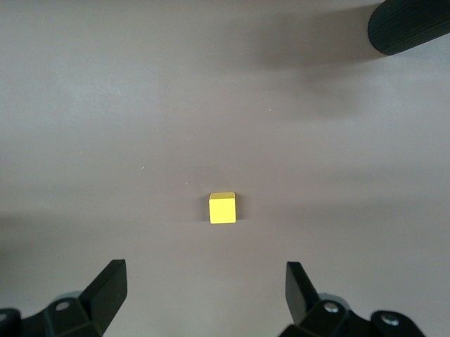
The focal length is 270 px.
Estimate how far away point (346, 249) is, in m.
0.580
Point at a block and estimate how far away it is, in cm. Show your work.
Location: (221, 208)
Endpoints: (209, 207), (235, 207)
Span in the image = 235 - 209 = 26 px
Actual span ~ 5.0 cm
Distance from the camera = focal length * actual span / span in the image = 270 * 5.0 / 26 = 51.9 cm
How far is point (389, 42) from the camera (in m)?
0.453
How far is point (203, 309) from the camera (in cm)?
61.8
